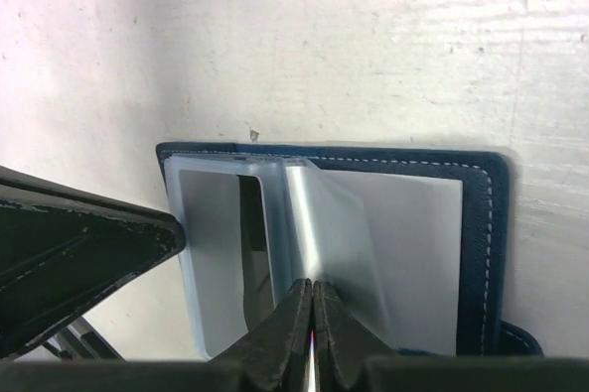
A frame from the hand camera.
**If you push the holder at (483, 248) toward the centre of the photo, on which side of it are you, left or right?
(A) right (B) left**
A

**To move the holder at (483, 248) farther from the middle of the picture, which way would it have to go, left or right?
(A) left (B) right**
B

